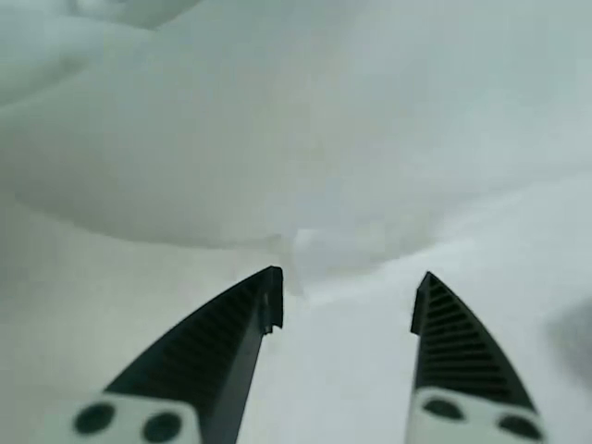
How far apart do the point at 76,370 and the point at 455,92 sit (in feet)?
0.560

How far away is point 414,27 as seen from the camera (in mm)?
126

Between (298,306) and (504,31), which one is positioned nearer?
(504,31)

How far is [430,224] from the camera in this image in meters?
0.147

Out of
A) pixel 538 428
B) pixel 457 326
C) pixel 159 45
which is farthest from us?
pixel 159 45

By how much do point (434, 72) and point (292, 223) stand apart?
0.219ft

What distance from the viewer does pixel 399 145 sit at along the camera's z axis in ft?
0.452

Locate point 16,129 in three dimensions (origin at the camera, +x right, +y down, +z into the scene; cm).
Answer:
(-9.2, -3.0, 13.3)

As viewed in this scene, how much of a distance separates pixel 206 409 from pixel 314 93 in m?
0.095

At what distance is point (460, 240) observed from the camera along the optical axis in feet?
0.490

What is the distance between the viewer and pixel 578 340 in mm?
165

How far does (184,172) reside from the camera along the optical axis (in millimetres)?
139

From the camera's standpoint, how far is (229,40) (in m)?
0.126

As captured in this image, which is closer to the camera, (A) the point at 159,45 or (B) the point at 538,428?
(B) the point at 538,428

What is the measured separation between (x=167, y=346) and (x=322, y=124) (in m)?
0.081

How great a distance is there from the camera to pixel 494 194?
0.144 m

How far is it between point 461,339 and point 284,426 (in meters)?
0.105

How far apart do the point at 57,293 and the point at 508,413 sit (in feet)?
0.484

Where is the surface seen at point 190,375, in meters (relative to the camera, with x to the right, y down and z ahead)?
(-0.024, 0.032, 0.087)

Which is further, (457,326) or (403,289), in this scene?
(403,289)

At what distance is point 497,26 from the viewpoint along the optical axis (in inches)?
4.98

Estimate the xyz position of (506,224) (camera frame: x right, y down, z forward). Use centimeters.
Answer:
(7.1, 0.1, 14.8)

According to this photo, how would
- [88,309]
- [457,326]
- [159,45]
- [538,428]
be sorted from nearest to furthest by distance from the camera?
[538,428] < [457,326] < [159,45] < [88,309]
